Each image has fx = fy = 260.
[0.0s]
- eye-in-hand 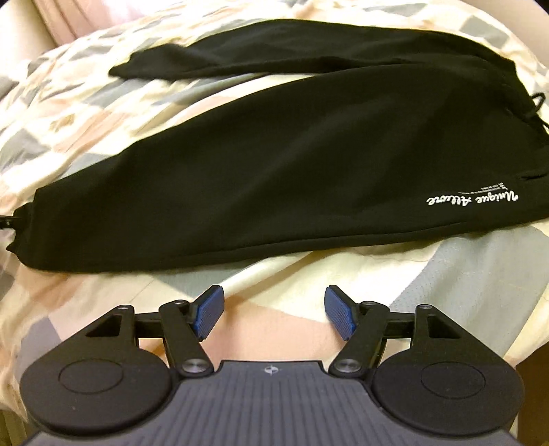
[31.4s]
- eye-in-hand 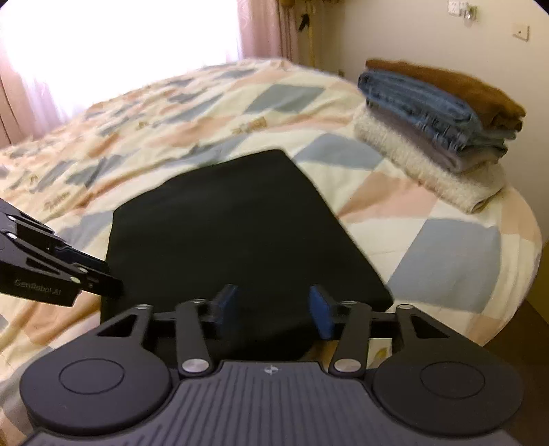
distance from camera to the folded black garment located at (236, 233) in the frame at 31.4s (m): 0.225
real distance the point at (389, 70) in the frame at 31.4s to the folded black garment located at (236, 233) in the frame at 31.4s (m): 0.360
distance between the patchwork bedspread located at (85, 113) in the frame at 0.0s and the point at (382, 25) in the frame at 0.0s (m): 0.667
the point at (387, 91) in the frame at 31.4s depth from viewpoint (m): 0.342
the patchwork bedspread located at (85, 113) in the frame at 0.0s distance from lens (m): 0.381
